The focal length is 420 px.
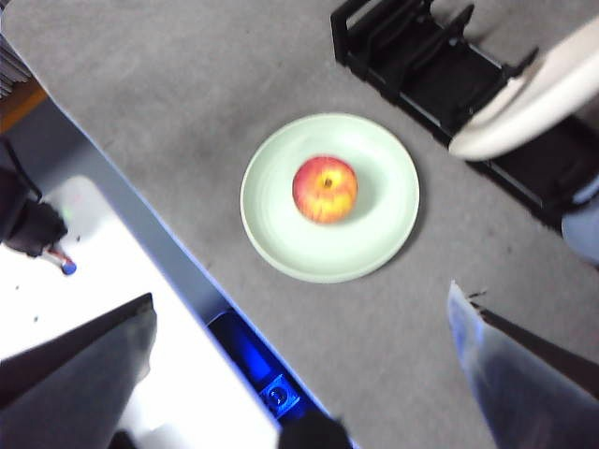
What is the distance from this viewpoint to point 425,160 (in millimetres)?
490

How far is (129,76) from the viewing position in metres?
0.575

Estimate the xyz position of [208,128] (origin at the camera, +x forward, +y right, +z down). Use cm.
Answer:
(53.7, -12.5, -12.0)

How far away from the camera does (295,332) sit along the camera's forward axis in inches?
17.84

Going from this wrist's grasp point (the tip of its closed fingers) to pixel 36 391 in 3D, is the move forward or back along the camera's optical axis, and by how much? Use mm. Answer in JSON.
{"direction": "back", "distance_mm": 56}

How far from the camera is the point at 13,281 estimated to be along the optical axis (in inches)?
19.68

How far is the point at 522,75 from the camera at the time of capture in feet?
1.308

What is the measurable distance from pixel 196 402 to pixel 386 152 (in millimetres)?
342

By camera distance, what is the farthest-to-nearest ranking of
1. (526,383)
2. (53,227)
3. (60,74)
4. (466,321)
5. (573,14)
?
(60,74) > (573,14) > (53,227) > (466,321) > (526,383)

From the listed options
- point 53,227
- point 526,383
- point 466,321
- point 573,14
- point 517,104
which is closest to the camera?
point 526,383

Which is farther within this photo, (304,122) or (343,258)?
(304,122)

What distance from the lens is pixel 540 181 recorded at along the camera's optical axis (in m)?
0.455

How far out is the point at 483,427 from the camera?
40.4cm

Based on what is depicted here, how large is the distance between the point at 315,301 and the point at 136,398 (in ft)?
0.700

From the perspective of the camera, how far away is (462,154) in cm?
39.0

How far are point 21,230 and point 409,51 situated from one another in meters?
0.481

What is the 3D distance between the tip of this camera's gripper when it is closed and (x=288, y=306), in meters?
0.336

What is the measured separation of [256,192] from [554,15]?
0.426m

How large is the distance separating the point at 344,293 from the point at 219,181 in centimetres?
20.4

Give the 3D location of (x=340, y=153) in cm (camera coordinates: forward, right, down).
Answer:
(50.4, 4.0, -8.3)

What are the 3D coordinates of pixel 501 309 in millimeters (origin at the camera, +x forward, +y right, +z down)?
(432, 198, 88)

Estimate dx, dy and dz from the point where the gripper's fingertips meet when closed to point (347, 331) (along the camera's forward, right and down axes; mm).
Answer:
(313, 43, 89)

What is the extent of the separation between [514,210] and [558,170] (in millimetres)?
63

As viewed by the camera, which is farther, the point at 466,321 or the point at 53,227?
the point at 53,227

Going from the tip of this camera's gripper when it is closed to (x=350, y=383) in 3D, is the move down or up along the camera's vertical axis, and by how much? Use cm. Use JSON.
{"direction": "down", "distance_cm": 13.8}

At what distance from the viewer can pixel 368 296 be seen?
1.491ft

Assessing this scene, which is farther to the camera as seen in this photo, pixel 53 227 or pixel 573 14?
pixel 573 14
